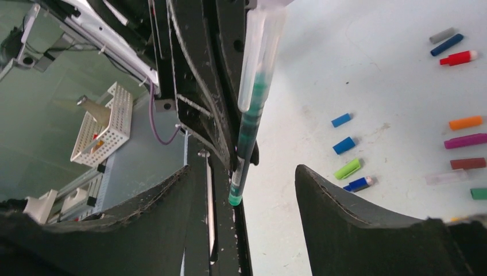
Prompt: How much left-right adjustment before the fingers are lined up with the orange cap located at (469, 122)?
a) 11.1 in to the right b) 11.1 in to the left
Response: a)

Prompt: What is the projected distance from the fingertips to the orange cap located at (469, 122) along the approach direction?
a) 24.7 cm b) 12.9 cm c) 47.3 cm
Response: b)

